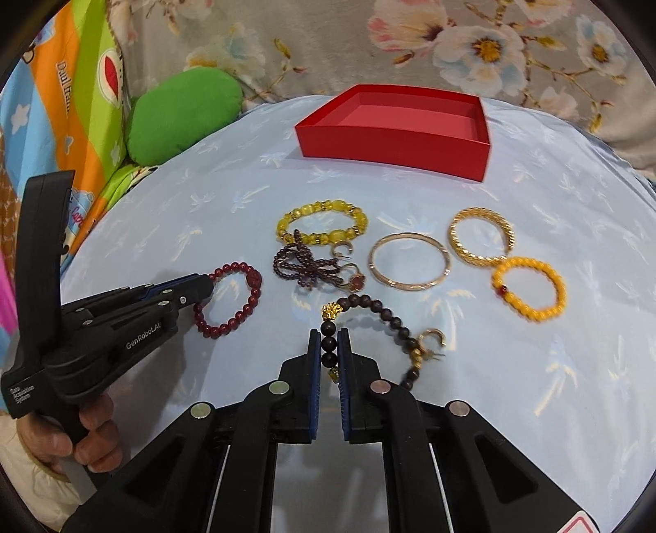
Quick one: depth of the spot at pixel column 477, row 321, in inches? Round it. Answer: 6
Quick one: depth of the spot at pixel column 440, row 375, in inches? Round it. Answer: 5
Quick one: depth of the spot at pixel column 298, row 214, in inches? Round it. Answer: 9
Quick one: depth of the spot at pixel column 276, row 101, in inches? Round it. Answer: 23
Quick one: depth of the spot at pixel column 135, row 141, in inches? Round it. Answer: 17
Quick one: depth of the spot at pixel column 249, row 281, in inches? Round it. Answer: 8
